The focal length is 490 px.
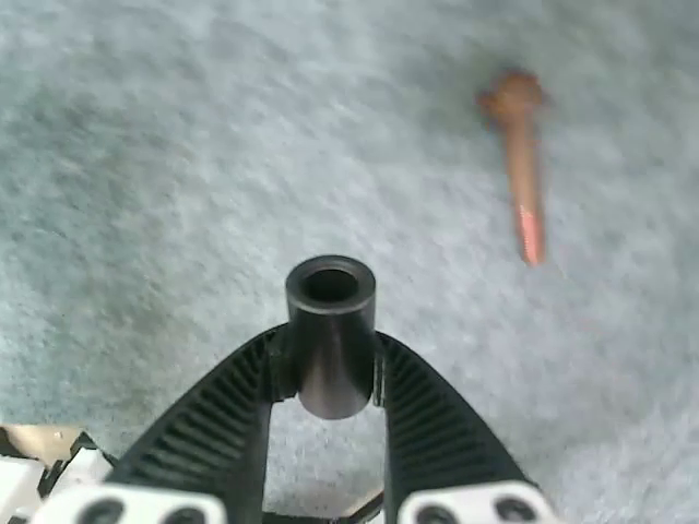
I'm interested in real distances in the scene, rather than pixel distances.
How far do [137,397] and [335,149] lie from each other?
0.15 meters

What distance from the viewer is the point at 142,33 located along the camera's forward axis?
0.517 ft

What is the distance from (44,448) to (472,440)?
0.25m

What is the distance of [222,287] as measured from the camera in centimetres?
20.6

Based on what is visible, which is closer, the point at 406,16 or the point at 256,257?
the point at 406,16

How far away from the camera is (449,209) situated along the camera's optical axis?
0.19m

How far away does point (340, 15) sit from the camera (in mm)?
157

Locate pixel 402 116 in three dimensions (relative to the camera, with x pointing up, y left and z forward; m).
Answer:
(0.051, -0.015, 0.173)

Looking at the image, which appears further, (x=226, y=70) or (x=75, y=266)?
(x=75, y=266)

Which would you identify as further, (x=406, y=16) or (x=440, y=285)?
(x=440, y=285)

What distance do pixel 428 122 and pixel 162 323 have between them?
0.458 feet

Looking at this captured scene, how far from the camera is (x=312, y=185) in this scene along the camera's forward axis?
185 millimetres

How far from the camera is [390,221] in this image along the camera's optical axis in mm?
193

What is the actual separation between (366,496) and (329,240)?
162mm

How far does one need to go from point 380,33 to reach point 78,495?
147 mm

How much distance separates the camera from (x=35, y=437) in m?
0.24

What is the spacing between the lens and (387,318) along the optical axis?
0.707 feet

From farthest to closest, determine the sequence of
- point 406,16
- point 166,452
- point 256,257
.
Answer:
point 256,257, point 406,16, point 166,452

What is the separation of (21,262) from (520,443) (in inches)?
9.66

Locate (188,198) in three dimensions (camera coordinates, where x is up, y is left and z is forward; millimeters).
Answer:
(24, 65, 186)

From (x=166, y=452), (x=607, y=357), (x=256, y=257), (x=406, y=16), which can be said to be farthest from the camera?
(x=607, y=357)

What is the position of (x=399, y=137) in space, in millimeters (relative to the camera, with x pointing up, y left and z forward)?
(45, -14, 176)

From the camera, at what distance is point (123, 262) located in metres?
0.20
